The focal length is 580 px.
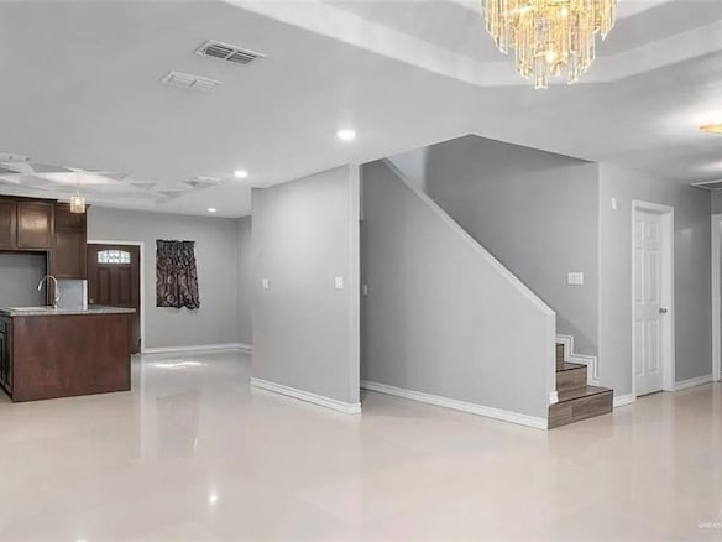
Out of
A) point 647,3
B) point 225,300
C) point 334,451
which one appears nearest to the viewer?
point 647,3

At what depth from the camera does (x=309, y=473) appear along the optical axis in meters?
3.81

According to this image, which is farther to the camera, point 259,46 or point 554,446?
point 554,446

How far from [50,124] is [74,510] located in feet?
9.02

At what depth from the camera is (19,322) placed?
246 inches

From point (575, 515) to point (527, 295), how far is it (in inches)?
92.3

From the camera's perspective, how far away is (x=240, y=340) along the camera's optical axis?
10.9 m

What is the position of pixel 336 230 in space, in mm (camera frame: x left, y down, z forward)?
(245, -411, 5925)

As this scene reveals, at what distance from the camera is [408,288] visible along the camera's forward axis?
627 centimetres

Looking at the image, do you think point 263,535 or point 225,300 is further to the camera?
point 225,300

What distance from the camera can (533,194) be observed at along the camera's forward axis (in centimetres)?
619

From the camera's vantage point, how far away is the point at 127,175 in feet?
21.5

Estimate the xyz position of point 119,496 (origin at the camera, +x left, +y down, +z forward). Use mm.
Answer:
(1414, 1321, 3420)

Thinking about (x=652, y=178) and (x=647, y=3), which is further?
(x=652, y=178)

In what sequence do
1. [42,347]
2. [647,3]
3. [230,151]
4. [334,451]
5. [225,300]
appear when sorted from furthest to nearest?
1. [225,300]
2. [42,347]
3. [230,151]
4. [334,451]
5. [647,3]

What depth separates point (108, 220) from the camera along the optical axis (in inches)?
384

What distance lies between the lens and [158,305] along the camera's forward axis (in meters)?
10.1

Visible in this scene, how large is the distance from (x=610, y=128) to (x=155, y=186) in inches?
216

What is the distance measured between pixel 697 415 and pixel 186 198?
6.98 meters

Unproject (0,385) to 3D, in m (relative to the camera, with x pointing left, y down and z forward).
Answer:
(4.33, 1.37, 7.06)

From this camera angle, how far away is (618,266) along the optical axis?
5.85m

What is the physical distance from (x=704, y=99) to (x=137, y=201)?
771 centimetres

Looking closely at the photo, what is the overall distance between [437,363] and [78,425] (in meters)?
3.39
